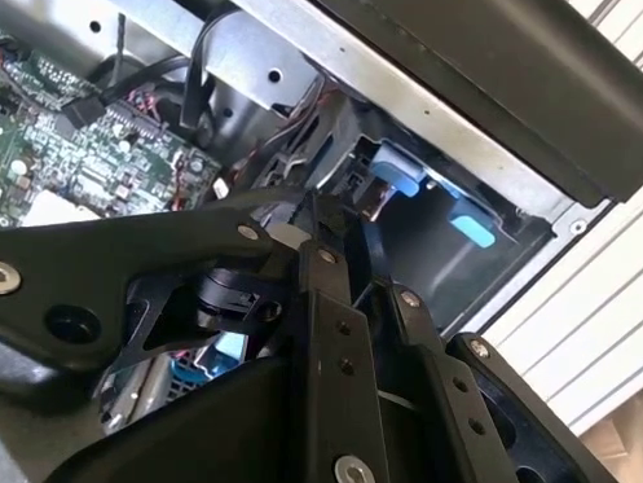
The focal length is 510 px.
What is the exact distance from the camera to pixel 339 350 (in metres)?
0.086

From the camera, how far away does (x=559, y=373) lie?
1.340ft

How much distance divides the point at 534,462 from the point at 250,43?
0.168 m

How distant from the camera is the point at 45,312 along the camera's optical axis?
6.8 cm

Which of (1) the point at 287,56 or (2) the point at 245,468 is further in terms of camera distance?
(1) the point at 287,56

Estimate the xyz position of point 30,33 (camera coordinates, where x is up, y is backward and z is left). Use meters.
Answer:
(0.113, -0.275, 0.157)

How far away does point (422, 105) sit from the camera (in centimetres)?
13.9

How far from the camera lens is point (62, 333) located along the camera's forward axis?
7.0cm

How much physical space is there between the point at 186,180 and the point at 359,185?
165 mm

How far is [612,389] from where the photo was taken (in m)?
0.419

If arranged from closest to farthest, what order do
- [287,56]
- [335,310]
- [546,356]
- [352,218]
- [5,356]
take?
[5,356] < [335,310] < [352,218] < [287,56] < [546,356]

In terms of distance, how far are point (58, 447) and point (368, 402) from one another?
0.043 metres

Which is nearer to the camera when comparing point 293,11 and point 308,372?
point 308,372

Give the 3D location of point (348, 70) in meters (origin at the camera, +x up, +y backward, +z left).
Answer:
(0.045, -0.134, -0.007)

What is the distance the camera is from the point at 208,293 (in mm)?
107

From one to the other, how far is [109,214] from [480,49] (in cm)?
25.1

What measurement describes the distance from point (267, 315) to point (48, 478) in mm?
62

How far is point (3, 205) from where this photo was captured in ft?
1.011

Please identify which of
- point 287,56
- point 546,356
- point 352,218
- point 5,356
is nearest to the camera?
point 5,356

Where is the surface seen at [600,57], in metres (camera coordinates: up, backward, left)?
(0.049, -0.137, -0.075)

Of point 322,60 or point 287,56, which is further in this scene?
point 287,56

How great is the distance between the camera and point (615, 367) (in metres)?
0.407

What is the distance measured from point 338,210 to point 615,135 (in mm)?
80
